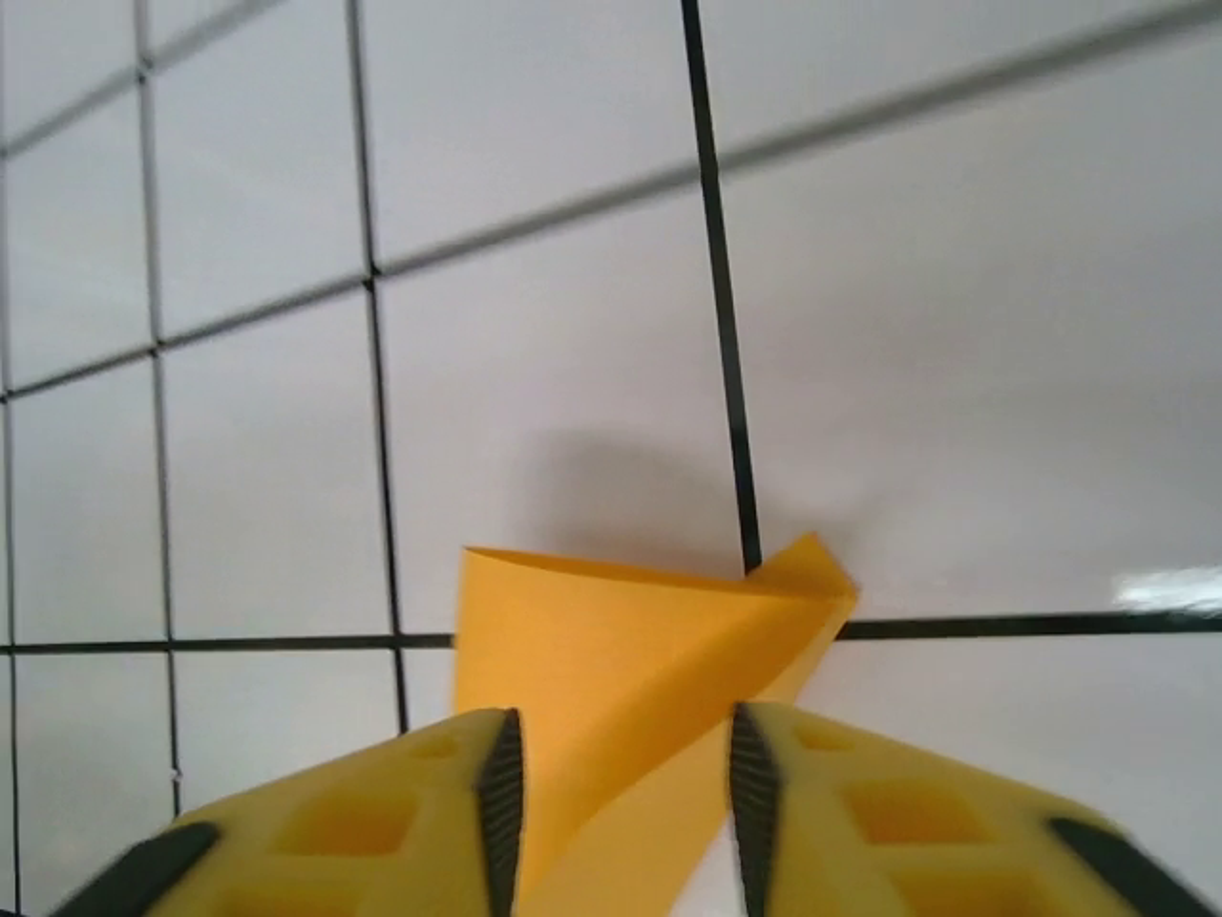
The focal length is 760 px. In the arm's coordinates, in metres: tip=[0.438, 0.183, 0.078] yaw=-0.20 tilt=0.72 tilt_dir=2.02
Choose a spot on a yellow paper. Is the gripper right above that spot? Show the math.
Yellow paper: at (625, 663)
Going straight down, the gripper lands at: (764, 669)
Error right in the image ~ -0.025 m
Error up in the image ~ 0.001 m
Image right, in the arm's axes = (cos(yaw), sin(yaw)) = (cos(-0.20), sin(-0.20)) = (0.980, -0.199)
Image up, in the arm's axes = (-sin(yaw), cos(yaw)) = (0.199, 0.980)
Move = error right * image right + error up * image up = -0.025 * (0.980, -0.199) + 0.001 * (0.199, 0.980) = (-0.024, 0.006) m
Goal = tip + move = (0.438, 0.183) + (-0.024, 0.006) = (0.414, 0.189) m
Distance to move = sqrt((-0.024)**2 + 0.006**2) = 0.025 m
Lined up (within 0.02 m)? 0.025 >= 0.02, so no
